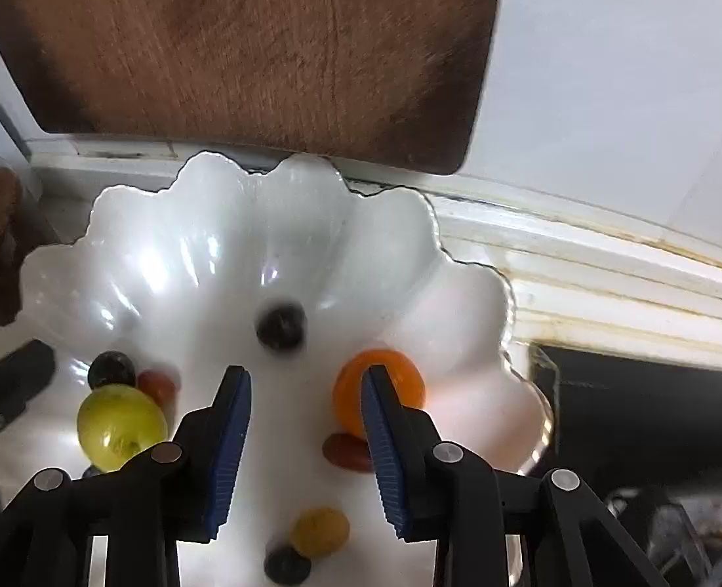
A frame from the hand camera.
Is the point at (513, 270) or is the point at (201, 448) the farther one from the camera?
It would be the point at (513, 270).
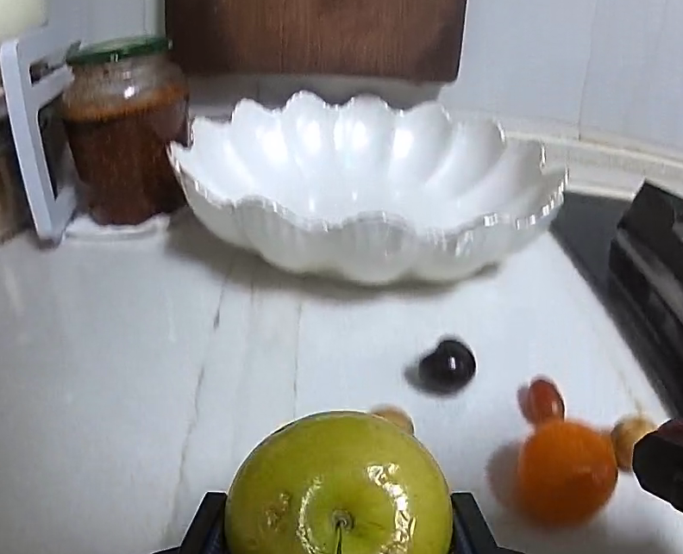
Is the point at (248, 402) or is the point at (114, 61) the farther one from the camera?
It would be the point at (114, 61).
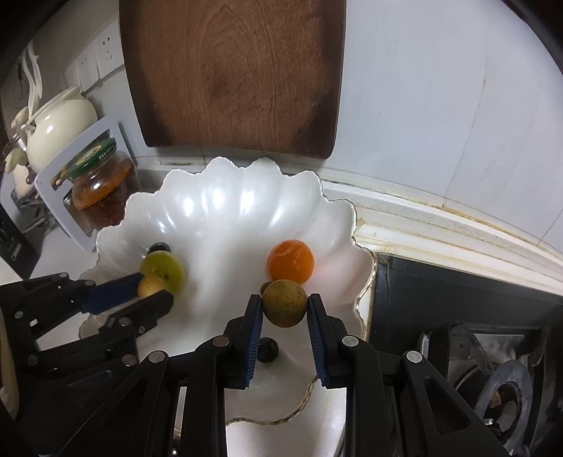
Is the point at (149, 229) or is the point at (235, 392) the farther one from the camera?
It would be the point at (149, 229).
